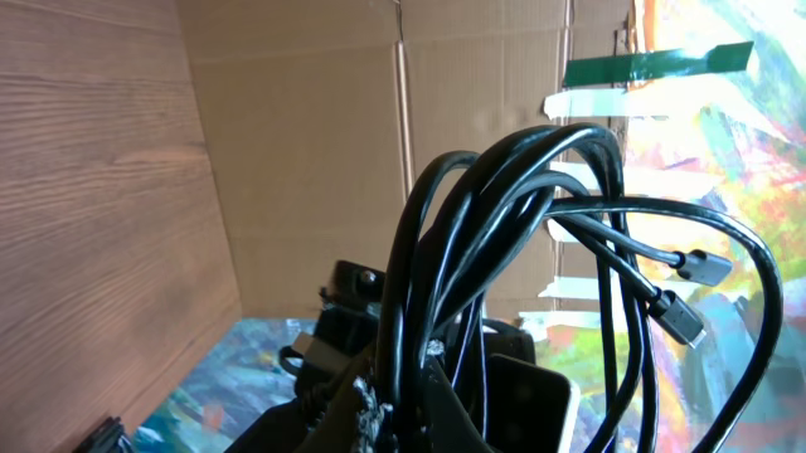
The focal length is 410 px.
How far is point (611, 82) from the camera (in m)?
0.760
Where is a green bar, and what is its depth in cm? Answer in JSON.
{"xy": [668, 63], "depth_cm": 74.0}
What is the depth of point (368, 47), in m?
0.781
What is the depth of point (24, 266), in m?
0.504
